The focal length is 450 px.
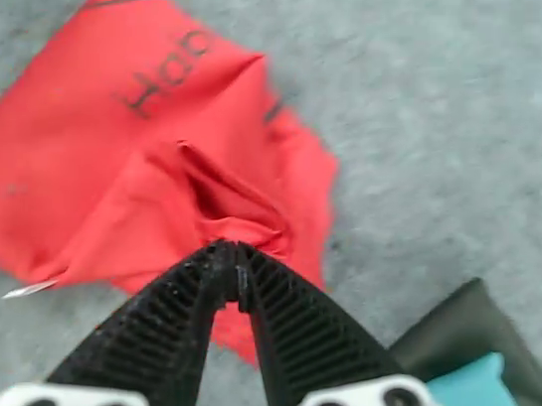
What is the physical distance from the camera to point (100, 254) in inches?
7.68

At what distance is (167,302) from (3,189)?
123mm

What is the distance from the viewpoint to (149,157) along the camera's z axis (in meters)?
0.19

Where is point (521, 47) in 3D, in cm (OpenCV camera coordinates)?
(14.8, -9.2, 26.7)

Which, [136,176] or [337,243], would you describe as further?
[337,243]

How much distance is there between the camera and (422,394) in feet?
0.26

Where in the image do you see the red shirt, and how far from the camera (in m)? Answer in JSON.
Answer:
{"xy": [102, 160], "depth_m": 0.198}

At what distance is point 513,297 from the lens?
0.946 feet

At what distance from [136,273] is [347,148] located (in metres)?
0.13

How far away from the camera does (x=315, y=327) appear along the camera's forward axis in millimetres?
99

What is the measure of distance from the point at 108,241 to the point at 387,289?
0.523ft

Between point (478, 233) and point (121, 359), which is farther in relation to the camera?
point (478, 233)

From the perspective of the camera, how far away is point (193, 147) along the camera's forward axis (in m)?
0.19

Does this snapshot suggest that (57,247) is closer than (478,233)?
Yes

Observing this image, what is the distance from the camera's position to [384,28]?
0.25 m

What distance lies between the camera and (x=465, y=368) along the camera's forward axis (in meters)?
0.25

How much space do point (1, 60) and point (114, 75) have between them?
0.06 metres

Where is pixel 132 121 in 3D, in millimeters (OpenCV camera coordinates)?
(-61, -36, 197)
